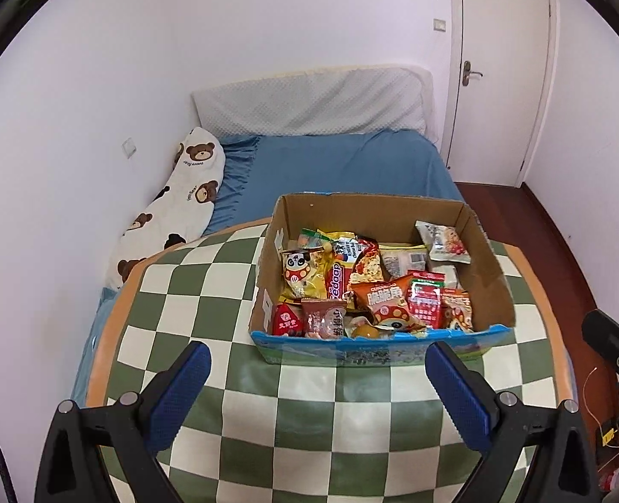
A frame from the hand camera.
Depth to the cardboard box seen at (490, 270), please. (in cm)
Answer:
33.5 cm
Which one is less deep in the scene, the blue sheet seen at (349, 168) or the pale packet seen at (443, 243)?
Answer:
The pale packet
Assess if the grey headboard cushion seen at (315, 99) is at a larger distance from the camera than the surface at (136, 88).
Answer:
Yes
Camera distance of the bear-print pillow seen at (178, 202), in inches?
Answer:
44.8 in
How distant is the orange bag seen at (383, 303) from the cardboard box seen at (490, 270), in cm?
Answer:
18.5 cm
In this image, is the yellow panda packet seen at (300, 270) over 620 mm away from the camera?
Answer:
No
